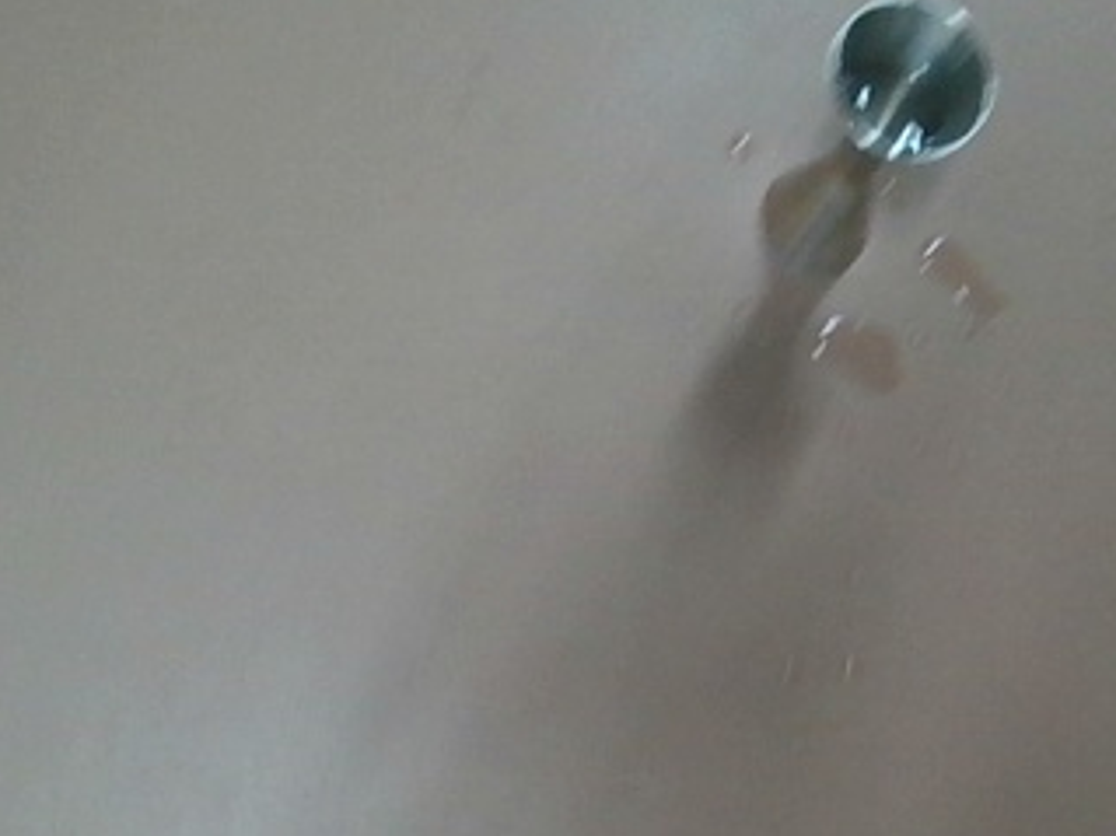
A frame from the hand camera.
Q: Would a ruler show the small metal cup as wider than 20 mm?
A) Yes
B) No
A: A
